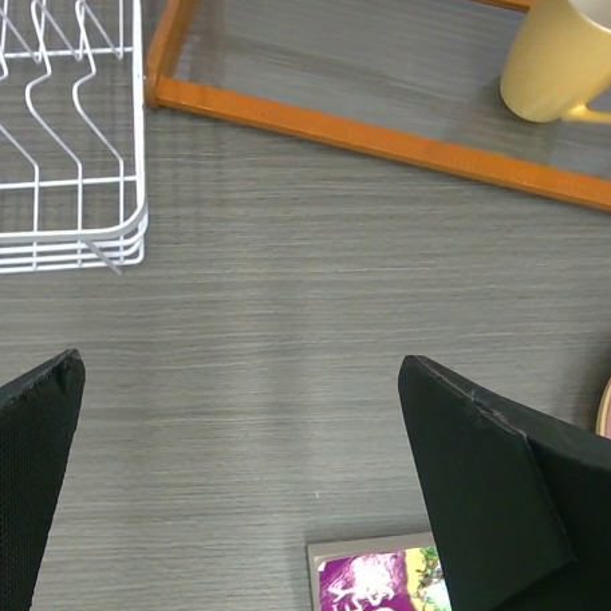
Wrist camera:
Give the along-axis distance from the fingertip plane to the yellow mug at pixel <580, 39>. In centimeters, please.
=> 24.3
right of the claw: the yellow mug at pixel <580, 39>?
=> Yes
